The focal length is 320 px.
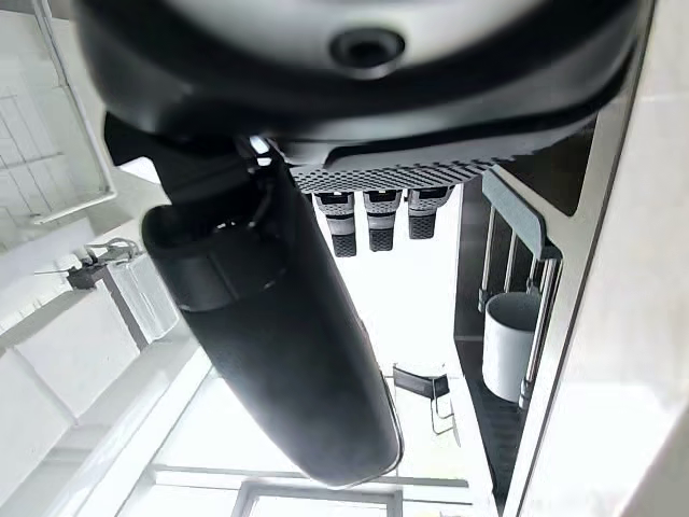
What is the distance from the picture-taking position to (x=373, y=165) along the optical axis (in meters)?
0.068

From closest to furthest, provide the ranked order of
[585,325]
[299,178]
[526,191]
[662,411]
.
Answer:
[299,178] → [662,411] → [585,325] → [526,191]

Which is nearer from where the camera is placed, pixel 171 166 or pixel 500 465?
pixel 171 166

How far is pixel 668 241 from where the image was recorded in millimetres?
131

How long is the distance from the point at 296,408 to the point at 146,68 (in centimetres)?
6.3

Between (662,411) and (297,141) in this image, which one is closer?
(297,141)

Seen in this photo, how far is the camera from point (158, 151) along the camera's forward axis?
0.174 feet

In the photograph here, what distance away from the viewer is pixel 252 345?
0.201 feet

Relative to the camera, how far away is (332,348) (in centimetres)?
6.4

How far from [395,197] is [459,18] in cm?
10.4

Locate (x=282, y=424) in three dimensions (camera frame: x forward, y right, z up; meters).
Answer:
(0.070, -0.013, -0.033)

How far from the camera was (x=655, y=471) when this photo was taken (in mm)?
147

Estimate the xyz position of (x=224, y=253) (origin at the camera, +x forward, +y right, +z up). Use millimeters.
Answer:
(54, -20, 3)

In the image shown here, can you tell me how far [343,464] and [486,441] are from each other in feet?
1.471

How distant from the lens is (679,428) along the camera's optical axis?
5.26 inches

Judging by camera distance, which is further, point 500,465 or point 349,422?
point 500,465

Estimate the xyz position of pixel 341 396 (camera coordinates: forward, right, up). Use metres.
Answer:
(0.068, 0.000, -0.026)

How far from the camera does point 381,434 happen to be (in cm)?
7.9

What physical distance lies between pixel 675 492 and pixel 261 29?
0.794 feet

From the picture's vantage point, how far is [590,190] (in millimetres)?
184

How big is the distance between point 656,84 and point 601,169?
5.1cm

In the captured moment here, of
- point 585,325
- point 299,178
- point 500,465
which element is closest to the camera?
point 299,178
